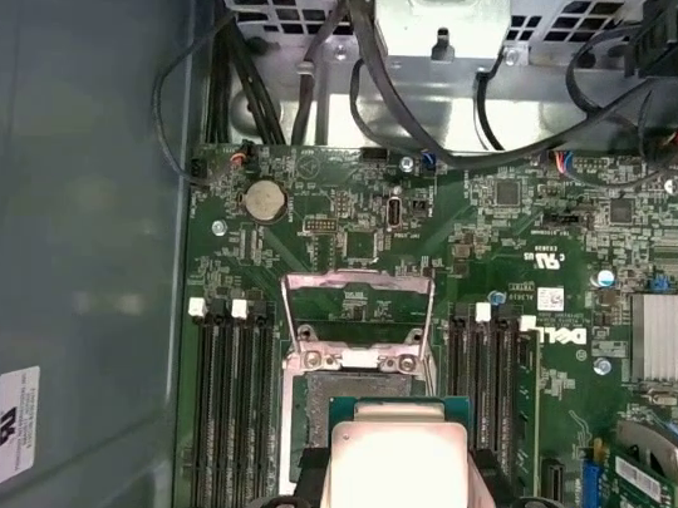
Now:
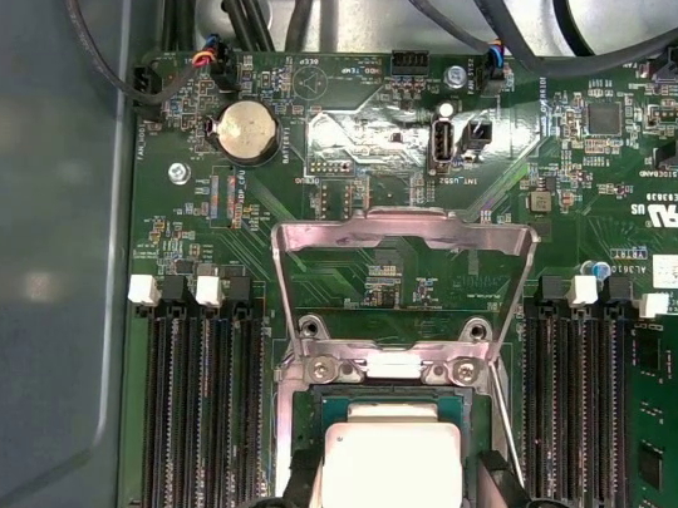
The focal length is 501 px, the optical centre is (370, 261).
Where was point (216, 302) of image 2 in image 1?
[244, 316]
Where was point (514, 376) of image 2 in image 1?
[441, 368]
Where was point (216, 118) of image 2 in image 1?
[244, 192]
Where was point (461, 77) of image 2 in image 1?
[410, 164]
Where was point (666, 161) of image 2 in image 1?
[549, 223]
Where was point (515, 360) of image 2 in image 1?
[442, 357]
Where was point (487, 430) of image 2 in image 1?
hidden
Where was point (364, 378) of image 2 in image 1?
[340, 367]
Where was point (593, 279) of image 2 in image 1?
[489, 304]
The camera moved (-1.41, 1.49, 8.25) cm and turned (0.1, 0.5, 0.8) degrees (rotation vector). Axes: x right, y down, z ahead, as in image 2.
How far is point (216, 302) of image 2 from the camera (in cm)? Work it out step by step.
Match in image 1: (244, 316)
Lens distortion: small
Corrected for the turn = (244, 316) rotated by (-0.1, -0.5, -0.8) degrees = (240, 319)
Shift in x = 240 − 216 = 24 px
Pixels from centre = 240 − 370 = -130 px
Depth = (focal length × move right − pixels from centre × move ahead) ÷ shift = (501 × (-1.41) − (-130) × 8.25) ÷ 24 = (-706.41 − (-1072.5)) ÷ 24 = 366.09 ÷ 24 = 15.3 cm
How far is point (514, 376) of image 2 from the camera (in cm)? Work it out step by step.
Match in image 1: (441, 368)
Lens distortion: small
Corrected for the turn = (441, 368) rotated by (-0.1, -0.5, -0.8) degrees = (438, 368)
Shift in x = 438 − 514 = -76 px
Pixels from centre = 438 − 370 = 68 px
Depth = (focal length × move right − pixels from centre × move ahead) ÷ shift = (501 × (-1.41) − 68 × 8.25) ÷ (-76) = (-706.41 − 561) ÷ (-76) = -1267.41 ÷ (-76) = 16.7 cm
